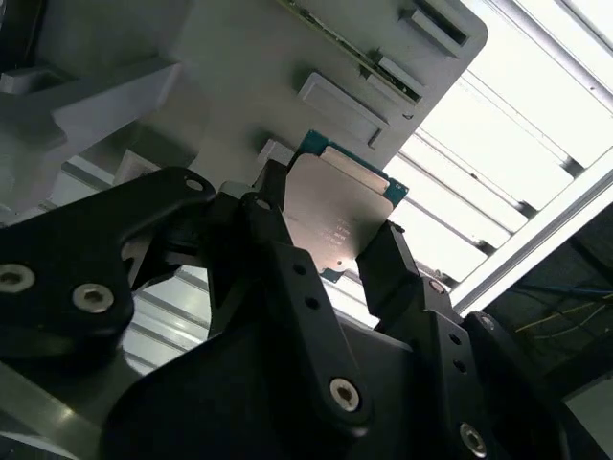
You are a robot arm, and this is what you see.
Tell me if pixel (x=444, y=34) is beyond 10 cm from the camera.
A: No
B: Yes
B
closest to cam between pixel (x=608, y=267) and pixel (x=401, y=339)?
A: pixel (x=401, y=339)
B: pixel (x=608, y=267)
A
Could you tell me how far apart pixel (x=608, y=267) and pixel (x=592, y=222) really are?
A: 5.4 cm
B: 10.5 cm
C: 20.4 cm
C
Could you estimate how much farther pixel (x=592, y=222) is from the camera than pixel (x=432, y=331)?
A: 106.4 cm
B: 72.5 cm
A
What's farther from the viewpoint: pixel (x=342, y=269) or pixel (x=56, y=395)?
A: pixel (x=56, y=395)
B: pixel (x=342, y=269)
B
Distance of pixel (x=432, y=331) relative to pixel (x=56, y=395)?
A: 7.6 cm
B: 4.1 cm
A
